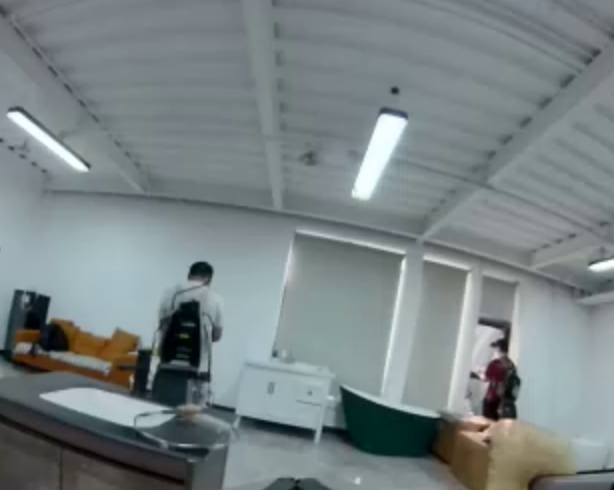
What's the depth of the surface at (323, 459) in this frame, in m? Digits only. 2.37
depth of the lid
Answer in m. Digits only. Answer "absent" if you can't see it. 0.75
